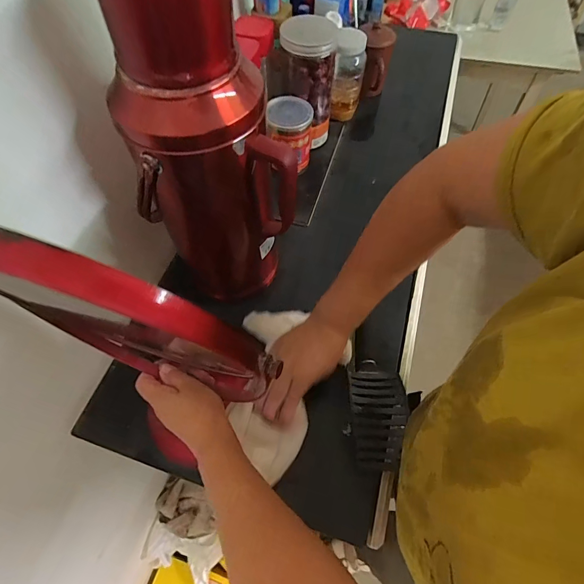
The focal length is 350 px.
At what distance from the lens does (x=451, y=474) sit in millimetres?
261

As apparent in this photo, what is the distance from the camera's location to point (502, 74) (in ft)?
3.769

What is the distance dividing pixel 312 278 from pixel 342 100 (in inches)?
16.78

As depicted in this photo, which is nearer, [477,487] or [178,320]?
[178,320]

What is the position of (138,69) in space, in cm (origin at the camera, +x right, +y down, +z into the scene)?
(-12.6, -18.3, 28.6)

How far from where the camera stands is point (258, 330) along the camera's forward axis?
522 mm

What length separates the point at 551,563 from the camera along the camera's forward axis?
164 millimetres

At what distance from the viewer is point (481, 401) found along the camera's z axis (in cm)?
24.9

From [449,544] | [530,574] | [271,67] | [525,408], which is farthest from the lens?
[271,67]

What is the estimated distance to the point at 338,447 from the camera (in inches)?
19.16

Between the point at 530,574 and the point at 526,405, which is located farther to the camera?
the point at 526,405

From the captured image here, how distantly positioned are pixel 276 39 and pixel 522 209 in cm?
53.4

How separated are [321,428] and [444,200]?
1.120ft

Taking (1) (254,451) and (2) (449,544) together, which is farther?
(1) (254,451)

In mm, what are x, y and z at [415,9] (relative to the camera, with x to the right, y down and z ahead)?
(397, -909, 1117)

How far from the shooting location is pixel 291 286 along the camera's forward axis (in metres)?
0.603

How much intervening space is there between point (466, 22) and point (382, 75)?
28.79 inches

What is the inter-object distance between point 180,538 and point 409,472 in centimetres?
70.4

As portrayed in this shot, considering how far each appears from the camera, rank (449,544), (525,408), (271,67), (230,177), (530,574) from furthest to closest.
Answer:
(271,67)
(230,177)
(449,544)
(525,408)
(530,574)

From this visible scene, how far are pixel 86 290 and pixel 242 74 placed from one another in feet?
0.917

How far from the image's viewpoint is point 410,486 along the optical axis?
1.098 feet

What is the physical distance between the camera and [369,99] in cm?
80.9

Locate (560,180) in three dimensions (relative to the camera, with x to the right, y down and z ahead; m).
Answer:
(0.182, -0.075, 0.236)
